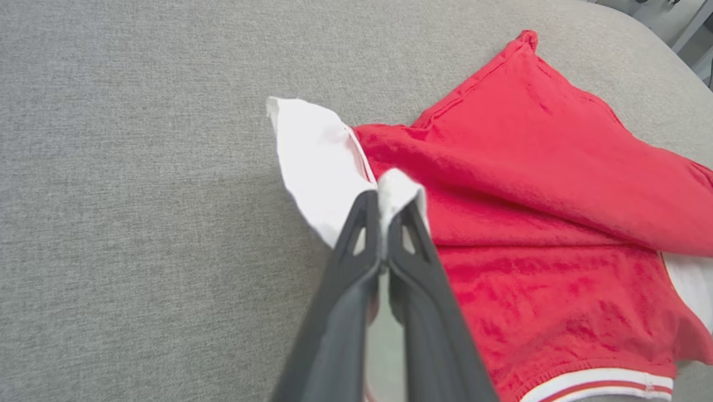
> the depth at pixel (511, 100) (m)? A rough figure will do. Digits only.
0.33
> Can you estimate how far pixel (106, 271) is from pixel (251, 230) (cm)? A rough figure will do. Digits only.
7
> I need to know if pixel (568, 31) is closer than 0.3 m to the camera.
no
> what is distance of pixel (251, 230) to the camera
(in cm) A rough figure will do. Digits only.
22
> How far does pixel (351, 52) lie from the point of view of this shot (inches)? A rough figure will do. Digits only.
12
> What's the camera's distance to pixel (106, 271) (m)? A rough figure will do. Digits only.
0.19
